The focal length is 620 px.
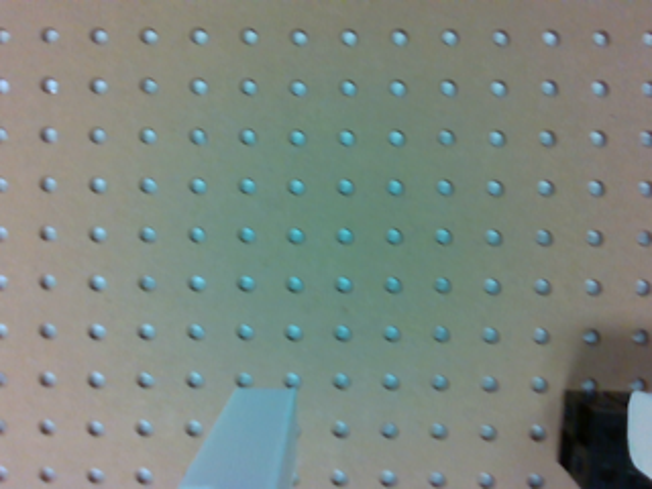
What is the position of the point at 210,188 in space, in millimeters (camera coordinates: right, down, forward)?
(-60, -28, 320)

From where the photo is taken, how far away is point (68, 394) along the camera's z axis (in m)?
0.33

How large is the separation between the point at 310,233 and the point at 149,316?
93 millimetres

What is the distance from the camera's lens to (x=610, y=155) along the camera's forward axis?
318 millimetres

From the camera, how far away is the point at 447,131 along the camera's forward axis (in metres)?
0.32

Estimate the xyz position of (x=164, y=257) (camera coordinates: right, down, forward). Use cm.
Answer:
(-8.4, 0.7, 32.1)

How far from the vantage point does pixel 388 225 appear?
320 mm

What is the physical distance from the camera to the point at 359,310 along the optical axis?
0.32 meters

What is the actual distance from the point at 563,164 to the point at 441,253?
7.6 cm

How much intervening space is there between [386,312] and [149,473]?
14.8 centimetres

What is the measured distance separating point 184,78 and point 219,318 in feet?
0.41

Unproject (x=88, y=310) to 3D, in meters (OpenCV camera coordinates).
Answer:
(-0.123, 0.035, 0.323)

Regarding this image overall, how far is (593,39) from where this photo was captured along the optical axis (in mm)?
316

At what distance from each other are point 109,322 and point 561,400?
23.6cm

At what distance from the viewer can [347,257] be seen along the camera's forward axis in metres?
0.32

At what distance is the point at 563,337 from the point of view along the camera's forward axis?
1.057ft

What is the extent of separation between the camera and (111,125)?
0.32 metres

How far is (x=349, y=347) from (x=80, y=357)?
0.14 meters
